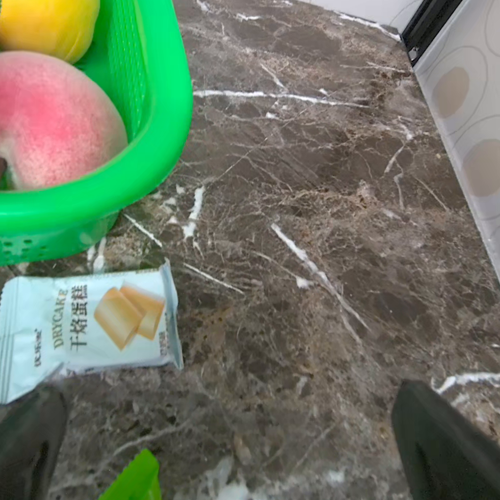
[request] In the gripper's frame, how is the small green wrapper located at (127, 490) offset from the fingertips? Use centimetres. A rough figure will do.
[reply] 4 cm left, 7 cm down and 1 cm forward
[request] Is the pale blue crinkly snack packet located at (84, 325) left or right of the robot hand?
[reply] left
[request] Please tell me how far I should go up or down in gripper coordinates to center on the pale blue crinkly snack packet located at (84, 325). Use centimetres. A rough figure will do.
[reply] 3 cm down
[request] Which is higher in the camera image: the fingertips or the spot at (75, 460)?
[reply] the fingertips
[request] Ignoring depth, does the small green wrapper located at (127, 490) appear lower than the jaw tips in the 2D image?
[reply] yes
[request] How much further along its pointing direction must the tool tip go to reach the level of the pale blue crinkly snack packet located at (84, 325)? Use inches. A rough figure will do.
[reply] 2 in
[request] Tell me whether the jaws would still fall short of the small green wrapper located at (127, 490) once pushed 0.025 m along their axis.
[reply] no
